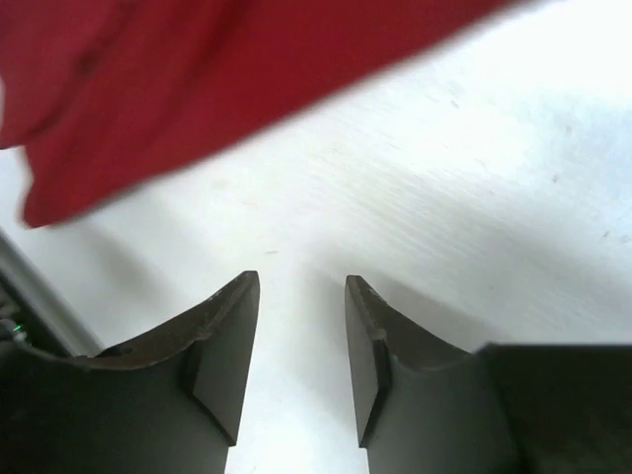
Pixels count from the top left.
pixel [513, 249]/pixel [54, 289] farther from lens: pixel [54, 289]
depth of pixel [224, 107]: 0.223 m
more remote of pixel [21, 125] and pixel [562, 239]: pixel [21, 125]
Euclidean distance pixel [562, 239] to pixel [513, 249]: 0.018 m
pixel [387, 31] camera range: 0.169 m
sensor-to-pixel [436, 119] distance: 0.165 m
